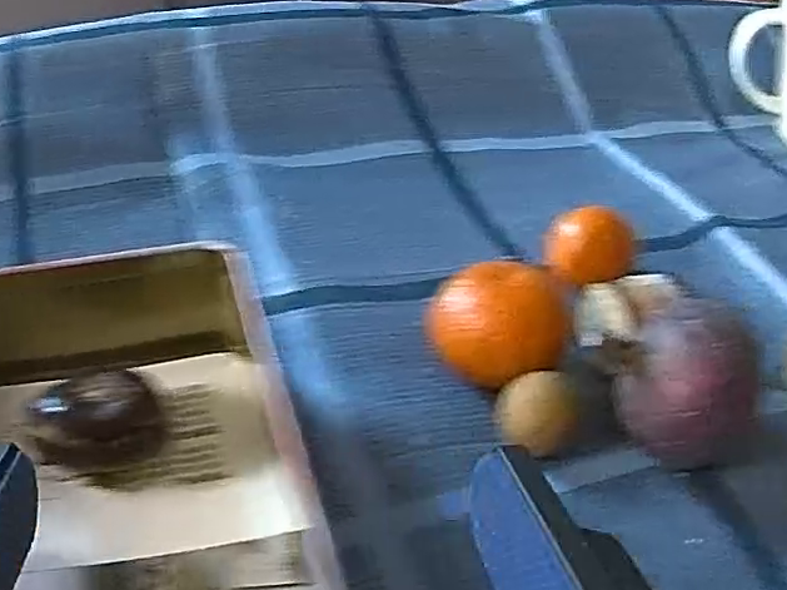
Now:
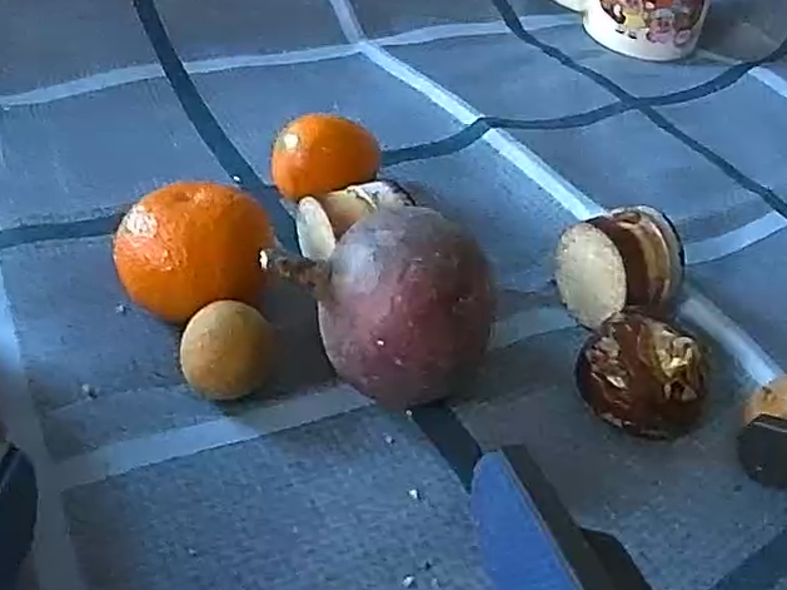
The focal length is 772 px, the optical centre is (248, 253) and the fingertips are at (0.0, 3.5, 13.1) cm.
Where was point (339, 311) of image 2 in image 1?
[649, 385]
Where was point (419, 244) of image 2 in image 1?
[720, 333]
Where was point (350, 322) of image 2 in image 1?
[660, 395]
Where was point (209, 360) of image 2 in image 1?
[538, 421]
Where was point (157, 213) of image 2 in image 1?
[476, 287]
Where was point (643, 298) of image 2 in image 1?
out of view
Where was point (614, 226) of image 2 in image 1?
out of view
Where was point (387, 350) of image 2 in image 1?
[692, 421]
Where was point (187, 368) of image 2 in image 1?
[512, 427]
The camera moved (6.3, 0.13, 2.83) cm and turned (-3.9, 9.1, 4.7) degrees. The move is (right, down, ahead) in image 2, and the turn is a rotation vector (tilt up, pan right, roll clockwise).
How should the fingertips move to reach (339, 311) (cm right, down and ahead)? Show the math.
In image 1: (649, 385)
Lens distortion: too large to triangulate
Estimated depth ≈ 18.9 cm
Right of the camera = (x − centre x) × depth ÷ focal length = (339 − 248) × 18.9 ÷ 772 = 2.2 cm
Down from the camera = (y − centre y) × depth ÷ focal length = (311 − 253) × 18.9 ÷ 772 = 1.4 cm
Offset = (right, down, depth) − fingertips = (2.2, 1.4, 18.9) − (0.0, 3.5, 13.1) = (2.2, -2.1, 5.8) cm
Between the fingers? no
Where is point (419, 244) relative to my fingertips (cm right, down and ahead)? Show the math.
In image 1: (720, 333)
Lens distortion: too large to triangulate
Estimated depth ≈ 18.5 cm
Right of the camera = (x − centre x) × depth ÷ focal length = (419 − 248) × 18.5 ÷ 772 = 4.1 cm
Down from the camera = (y − centre y) × depth ÷ focal length = (244 − 253) × 18.5 ÷ 772 = -0.2 cm
Offset = (right, down, depth) − fingertips = (4.1, -0.2, 18.5) − (0.0, 3.5, 13.1) = (4.1, -3.7, 5.4) cm
Between the fingers? no
